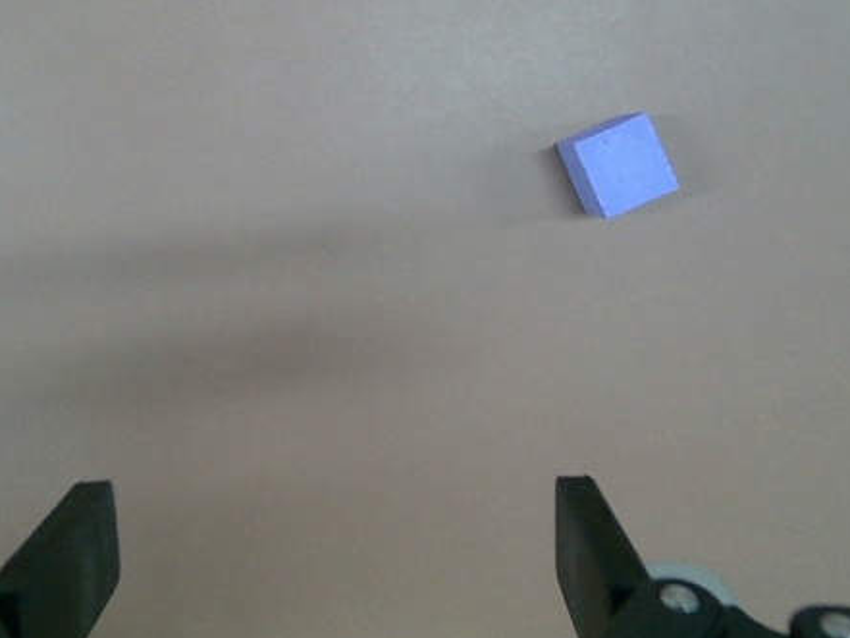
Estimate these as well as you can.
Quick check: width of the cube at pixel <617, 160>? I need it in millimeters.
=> 68 millimeters
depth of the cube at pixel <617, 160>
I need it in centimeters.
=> 54.0 centimeters
